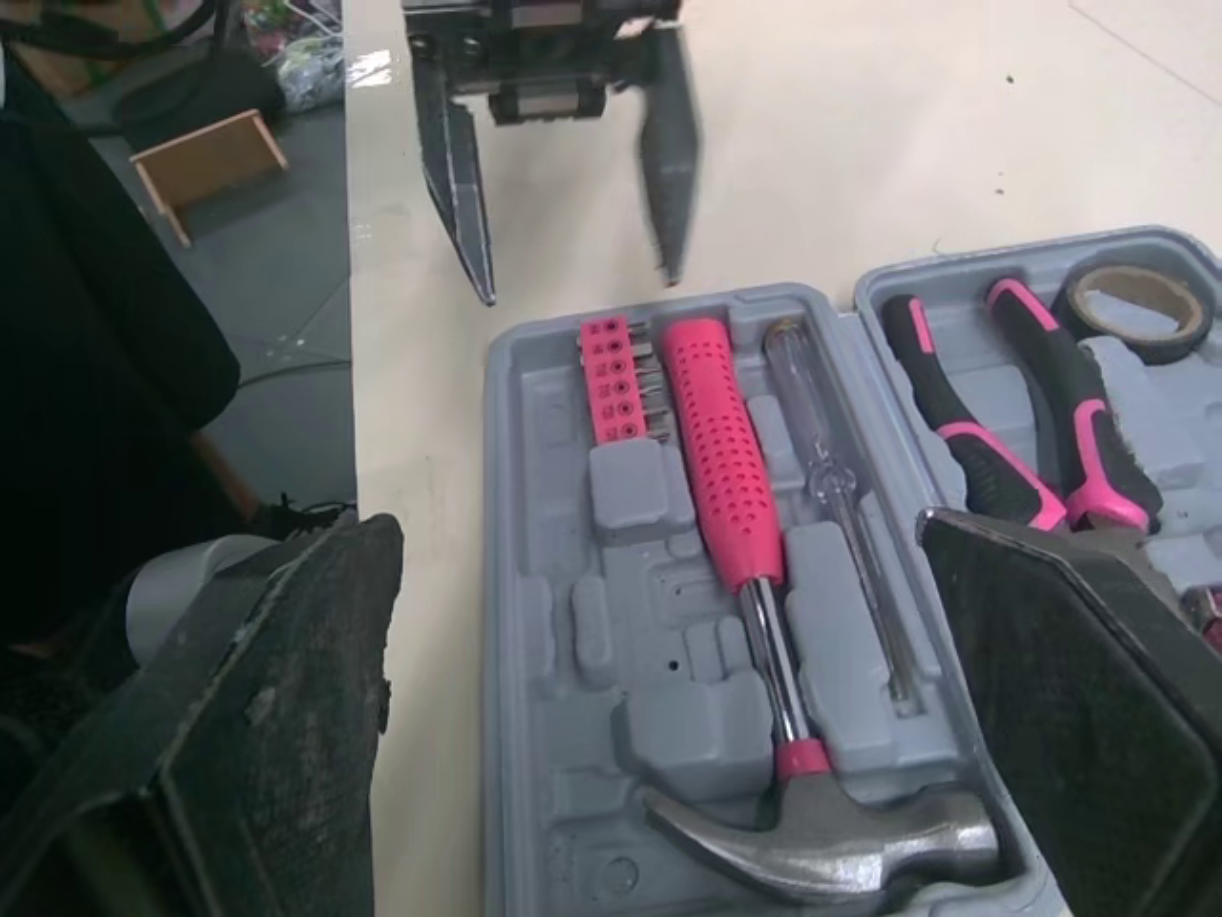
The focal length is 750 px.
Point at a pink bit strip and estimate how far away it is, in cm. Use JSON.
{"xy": [611, 373], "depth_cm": 24.2}
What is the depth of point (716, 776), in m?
0.176
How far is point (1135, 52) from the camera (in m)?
0.385
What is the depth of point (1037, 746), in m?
0.074
